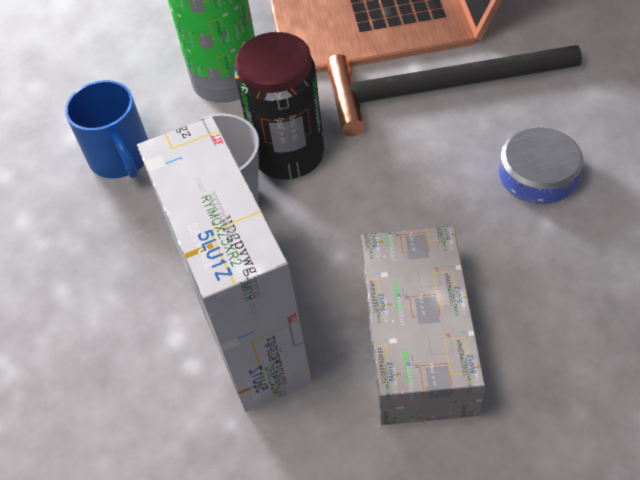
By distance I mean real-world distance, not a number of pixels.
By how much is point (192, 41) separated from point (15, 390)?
0.419 metres

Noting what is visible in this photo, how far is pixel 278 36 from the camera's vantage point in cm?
85.1

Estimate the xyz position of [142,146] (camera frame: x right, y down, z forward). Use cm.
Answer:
(-14.8, -7.8, 70.1)

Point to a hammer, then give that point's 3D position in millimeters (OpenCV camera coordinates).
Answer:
(435, 79), at (135, -187, 978)

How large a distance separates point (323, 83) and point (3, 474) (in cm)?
56.0

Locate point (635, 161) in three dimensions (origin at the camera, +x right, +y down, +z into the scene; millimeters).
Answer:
(344, -86, 914)

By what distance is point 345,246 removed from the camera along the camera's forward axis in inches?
34.64

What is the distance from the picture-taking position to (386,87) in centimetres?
97.6

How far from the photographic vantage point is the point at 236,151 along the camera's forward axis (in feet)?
2.974

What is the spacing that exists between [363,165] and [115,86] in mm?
290

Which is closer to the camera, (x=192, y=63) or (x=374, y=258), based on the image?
(x=374, y=258)

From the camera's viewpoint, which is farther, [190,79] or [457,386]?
[190,79]

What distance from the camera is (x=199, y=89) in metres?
1.010

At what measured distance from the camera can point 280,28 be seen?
41.88 inches

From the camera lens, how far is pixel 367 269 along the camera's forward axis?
2.571ft

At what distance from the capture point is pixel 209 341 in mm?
828

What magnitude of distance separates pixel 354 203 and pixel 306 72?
6.25 inches

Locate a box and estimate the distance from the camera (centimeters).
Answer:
(421, 327), 74.4 centimeters

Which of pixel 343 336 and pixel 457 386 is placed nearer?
pixel 457 386
